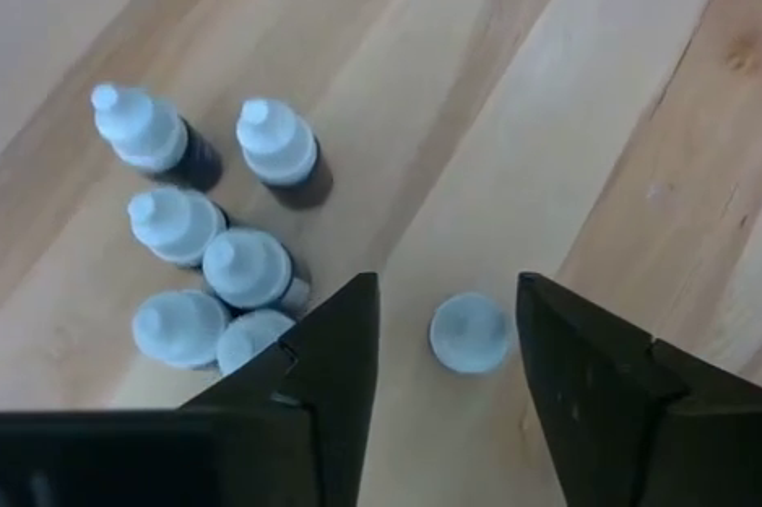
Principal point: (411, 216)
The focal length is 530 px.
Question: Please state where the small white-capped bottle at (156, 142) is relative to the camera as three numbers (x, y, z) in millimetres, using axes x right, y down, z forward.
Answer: (-62, -18, 131)

